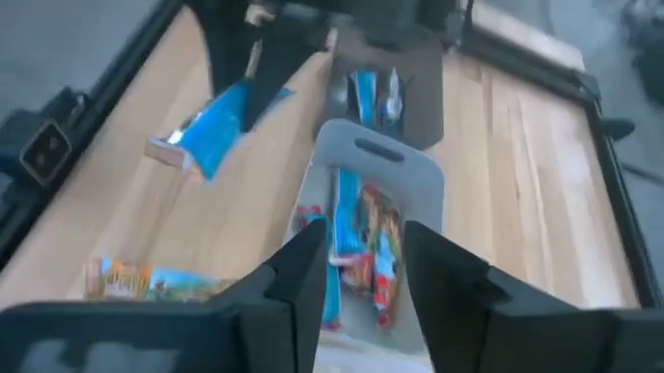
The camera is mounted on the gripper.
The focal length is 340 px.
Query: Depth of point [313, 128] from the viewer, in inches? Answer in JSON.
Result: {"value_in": 16.5}
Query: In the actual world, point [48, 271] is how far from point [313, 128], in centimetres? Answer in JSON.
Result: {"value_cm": 29.0}
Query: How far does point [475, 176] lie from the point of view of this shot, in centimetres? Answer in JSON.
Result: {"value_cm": 47.6}
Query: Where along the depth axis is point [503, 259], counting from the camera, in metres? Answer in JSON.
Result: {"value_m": 0.425}
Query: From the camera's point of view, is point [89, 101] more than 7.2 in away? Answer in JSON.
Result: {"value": true}
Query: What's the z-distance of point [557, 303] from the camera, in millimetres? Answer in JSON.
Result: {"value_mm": 61}
